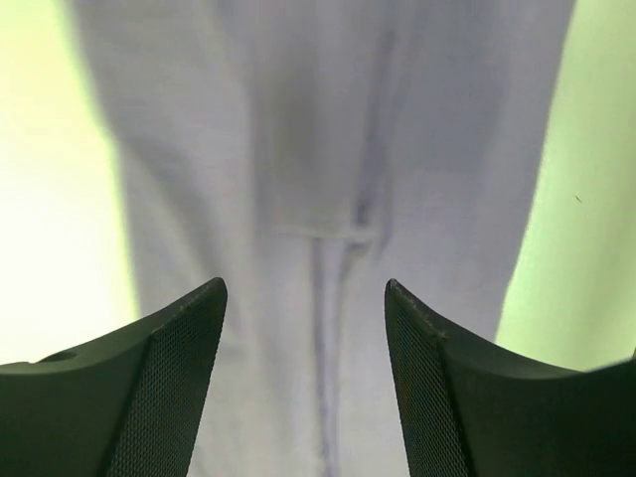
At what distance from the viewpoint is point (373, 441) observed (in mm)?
263

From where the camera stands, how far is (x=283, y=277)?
22.8 cm

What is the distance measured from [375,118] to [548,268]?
12.8 centimetres

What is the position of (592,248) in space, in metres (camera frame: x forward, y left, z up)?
(0.210, -0.149, -0.004)

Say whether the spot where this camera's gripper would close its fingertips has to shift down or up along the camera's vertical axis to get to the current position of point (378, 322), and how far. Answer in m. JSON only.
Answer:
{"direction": "down", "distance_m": 0.031}

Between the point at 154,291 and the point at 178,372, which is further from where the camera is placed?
the point at 154,291

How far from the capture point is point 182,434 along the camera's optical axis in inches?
4.12

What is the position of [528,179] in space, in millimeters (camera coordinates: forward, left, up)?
(199, -108, 32)

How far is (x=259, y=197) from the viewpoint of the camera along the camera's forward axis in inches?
8.41

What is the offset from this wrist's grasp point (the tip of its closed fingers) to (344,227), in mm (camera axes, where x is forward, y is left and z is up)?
(65, -20, 25)

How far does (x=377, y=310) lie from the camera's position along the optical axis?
0.757ft

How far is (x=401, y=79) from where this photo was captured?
184mm

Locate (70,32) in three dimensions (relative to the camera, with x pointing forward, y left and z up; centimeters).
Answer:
(19.8, 12.7, 10.8)

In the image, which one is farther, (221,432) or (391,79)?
(221,432)

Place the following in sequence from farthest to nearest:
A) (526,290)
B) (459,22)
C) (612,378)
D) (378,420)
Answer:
1. (378,420)
2. (526,290)
3. (459,22)
4. (612,378)

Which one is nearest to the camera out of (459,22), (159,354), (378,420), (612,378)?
(612,378)

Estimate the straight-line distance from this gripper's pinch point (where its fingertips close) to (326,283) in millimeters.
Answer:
79

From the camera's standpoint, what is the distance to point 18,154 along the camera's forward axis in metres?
0.23

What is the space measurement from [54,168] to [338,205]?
16.8 centimetres

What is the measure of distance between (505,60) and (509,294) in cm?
12.5

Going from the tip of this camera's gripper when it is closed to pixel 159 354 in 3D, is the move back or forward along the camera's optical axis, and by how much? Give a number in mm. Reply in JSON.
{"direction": "back", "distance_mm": 60}

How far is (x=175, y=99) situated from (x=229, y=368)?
0.17m

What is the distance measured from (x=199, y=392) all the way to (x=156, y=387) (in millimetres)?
33

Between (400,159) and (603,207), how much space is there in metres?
0.11

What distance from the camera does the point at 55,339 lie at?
0.27 meters

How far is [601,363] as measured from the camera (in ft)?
0.76
